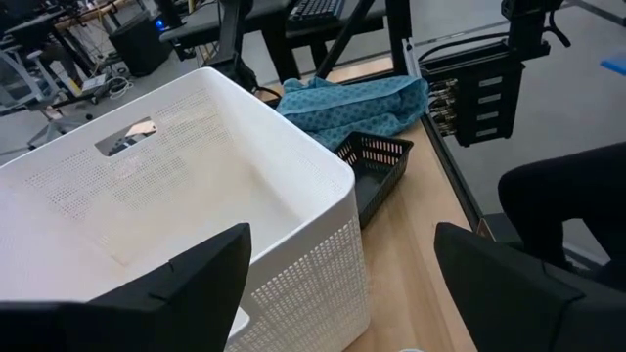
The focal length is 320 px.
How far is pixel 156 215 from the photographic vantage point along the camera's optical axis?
490 millimetres

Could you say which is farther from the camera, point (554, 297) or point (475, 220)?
point (475, 220)

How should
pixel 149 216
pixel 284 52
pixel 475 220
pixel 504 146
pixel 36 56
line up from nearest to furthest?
pixel 475 220 → pixel 149 216 → pixel 284 52 → pixel 504 146 → pixel 36 56

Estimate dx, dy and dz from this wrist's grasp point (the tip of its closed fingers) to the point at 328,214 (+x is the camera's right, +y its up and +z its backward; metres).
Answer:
(-0.003, -0.002, -0.081)

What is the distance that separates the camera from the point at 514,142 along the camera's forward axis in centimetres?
157.0

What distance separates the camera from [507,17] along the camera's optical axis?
0.59m

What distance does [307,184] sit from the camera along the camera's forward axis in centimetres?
31.8

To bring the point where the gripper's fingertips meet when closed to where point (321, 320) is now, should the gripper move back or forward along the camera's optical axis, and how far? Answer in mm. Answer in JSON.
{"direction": "forward", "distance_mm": 150}

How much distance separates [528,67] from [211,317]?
2.45 meters

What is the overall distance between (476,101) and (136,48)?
495.5 cm

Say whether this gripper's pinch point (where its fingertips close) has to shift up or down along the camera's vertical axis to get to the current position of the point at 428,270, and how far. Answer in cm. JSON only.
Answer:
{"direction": "down", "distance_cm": 9.0}

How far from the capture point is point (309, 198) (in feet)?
1.11

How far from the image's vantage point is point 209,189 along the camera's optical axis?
52.6 centimetres

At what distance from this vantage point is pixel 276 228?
18.84 inches

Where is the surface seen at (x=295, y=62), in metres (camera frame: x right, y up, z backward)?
(-0.058, 0.339, -0.919)

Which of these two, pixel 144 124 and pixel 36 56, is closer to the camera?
pixel 144 124

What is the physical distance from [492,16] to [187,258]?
3.15 metres

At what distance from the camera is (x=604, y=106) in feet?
5.16

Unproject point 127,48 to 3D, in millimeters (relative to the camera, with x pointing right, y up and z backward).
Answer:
(-2628, 1820, -4376)

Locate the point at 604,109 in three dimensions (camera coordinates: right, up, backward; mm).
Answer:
(1442, 348, -1563)

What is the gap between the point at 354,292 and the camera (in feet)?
0.89

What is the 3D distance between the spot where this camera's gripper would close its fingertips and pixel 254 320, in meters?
0.12

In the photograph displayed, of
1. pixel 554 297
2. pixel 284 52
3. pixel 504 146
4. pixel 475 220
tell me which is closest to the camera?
pixel 554 297

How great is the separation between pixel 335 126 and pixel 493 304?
0.55 metres

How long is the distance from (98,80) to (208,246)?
5.65 metres

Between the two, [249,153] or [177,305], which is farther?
[249,153]

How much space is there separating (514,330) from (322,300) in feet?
0.61
